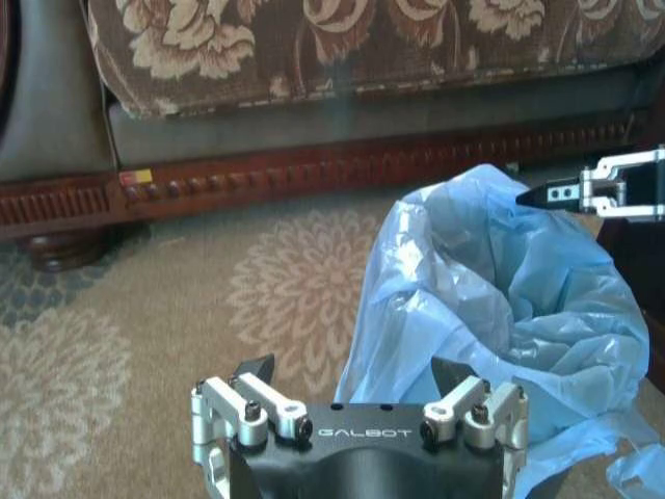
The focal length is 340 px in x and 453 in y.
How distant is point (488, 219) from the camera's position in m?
0.376

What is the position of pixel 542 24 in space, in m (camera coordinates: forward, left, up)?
(0.714, -0.435, 0.363)

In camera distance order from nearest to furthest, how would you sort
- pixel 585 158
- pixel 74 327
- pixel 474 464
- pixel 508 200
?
pixel 474 464 < pixel 508 200 < pixel 74 327 < pixel 585 158

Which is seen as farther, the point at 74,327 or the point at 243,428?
the point at 74,327

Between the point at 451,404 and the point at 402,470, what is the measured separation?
0.028m

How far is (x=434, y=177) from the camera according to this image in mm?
889

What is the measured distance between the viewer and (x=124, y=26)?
50.7 centimetres

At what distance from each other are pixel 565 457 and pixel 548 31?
0.739 m

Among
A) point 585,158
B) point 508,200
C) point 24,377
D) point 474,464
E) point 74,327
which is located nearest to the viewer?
point 474,464

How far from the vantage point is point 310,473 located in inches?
4.56

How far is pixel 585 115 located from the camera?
968mm

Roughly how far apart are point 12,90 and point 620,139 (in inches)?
58.65

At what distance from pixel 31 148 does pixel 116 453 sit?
17.23 inches

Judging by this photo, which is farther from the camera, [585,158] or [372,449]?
[585,158]

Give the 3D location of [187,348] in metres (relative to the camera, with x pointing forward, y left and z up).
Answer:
(0.578, 0.258, -0.124)

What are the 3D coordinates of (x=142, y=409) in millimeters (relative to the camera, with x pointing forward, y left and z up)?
(500, 290, -175)

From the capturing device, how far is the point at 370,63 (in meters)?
0.629

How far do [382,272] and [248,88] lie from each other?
41.7 centimetres

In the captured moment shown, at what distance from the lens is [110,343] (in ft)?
1.906

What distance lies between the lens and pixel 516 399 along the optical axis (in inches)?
5.59

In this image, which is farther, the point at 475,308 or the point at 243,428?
the point at 475,308

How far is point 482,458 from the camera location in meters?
0.119

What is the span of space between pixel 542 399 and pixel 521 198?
170 mm
